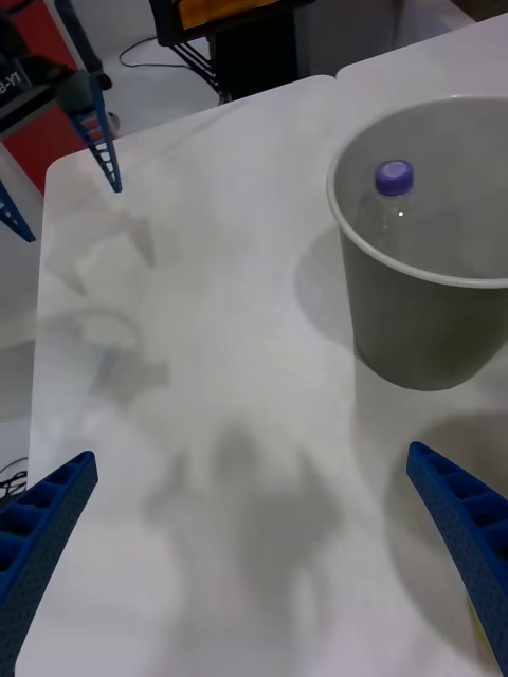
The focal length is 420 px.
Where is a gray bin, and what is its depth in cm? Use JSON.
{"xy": [424, 340], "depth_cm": 34.6}
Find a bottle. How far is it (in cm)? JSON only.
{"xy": [393, 179], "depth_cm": 35.7}
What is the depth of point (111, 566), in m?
0.429
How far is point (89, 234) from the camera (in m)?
0.701
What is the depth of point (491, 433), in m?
0.431
